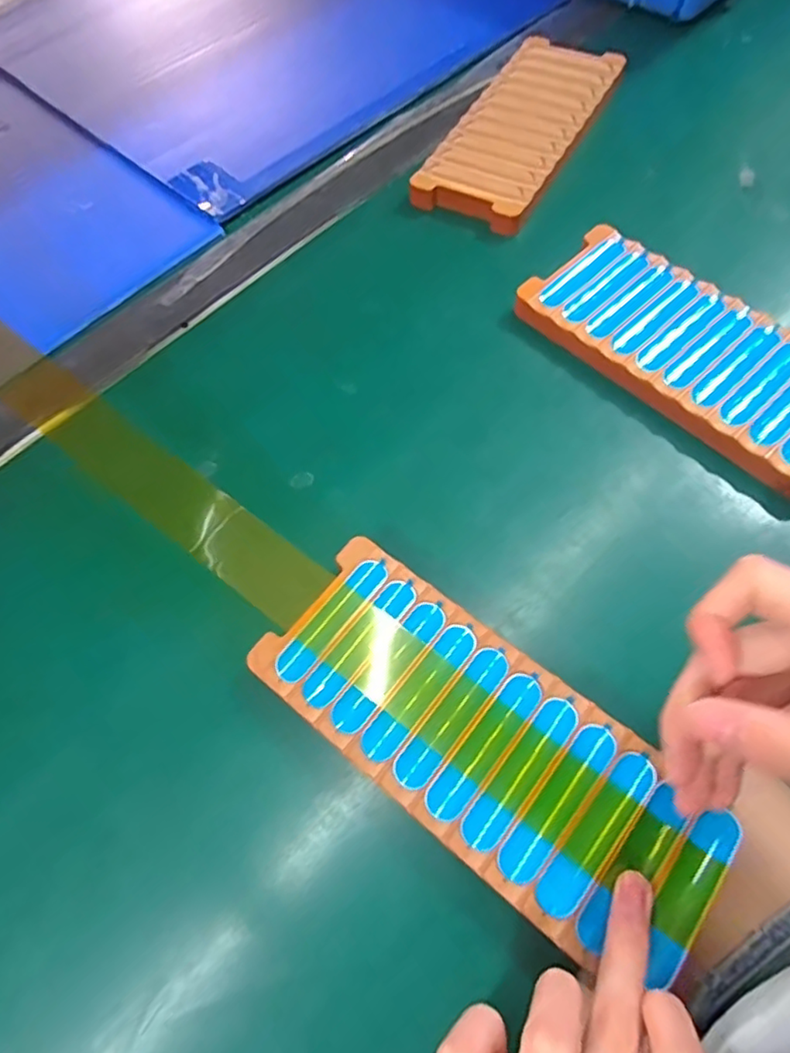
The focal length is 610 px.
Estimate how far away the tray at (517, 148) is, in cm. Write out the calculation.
Edge pixels: (411, 203), (625, 57)
Real span ≈ 17.0 cm
Span in the image = √((625 - 411)² + (203 - 57)²) = 259 px
Distance = focal length · real span / span in the image = 610 · 17.0 / 259 = 40.0 cm
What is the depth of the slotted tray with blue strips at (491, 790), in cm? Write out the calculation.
Edge pixels: (313, 600), (699, 928)
Real span ≈ 19.1 cm
Span in the image = √((699 - 313)² + (928 - 600)²) = 507 px
Distance = focal length · real span / span in the image = 610 · 19.1 / 507 = 23.0 cm
